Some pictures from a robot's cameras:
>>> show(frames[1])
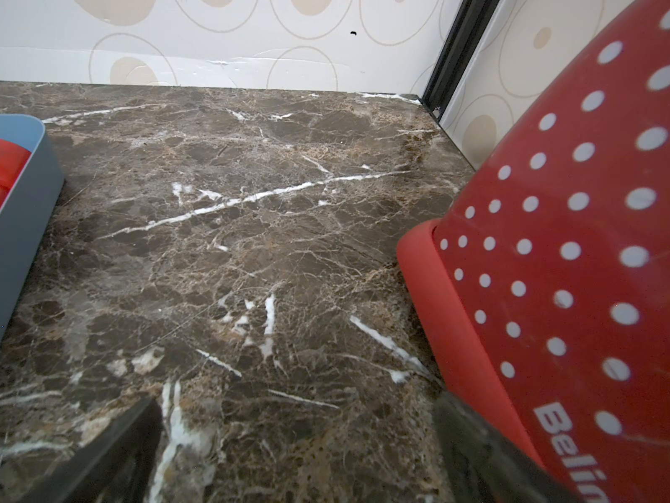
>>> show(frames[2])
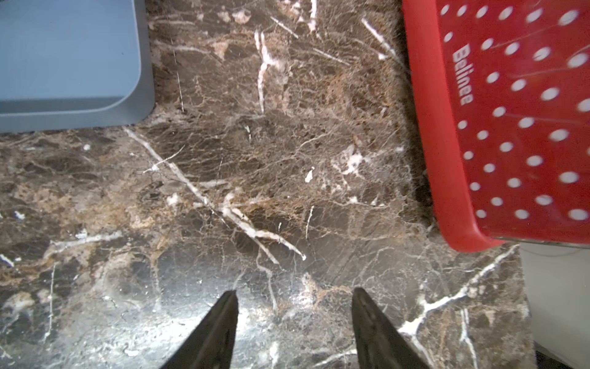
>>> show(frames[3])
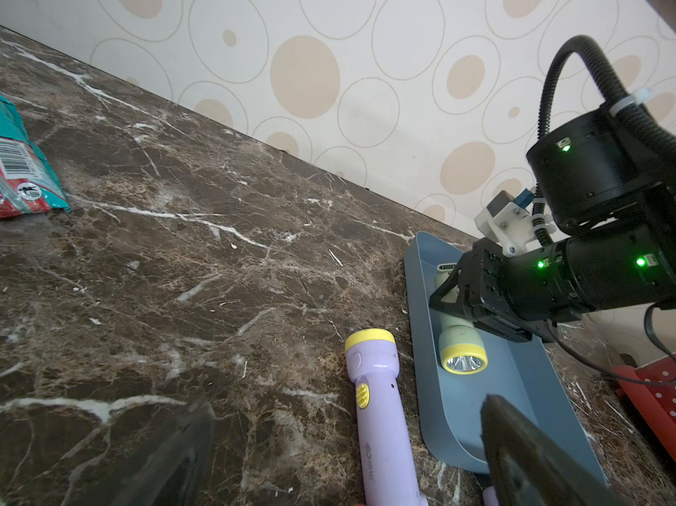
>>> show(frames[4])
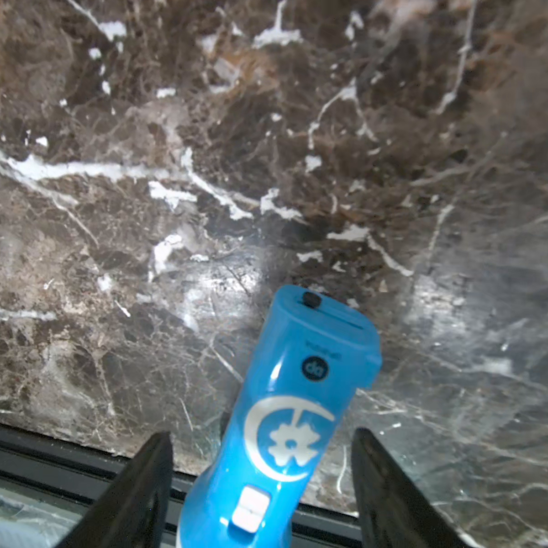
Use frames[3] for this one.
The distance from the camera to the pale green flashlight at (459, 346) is 29.1 cm.
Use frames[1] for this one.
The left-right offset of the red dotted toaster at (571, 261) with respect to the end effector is 10.0 cm right.
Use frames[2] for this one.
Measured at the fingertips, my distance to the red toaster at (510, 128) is 18.0 cm.
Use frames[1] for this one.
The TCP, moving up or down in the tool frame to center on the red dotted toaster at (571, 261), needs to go 3.8 cm up.
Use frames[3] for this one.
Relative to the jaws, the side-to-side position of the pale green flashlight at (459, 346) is 11.6 cm right.
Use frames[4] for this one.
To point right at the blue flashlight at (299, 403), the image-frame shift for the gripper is up.
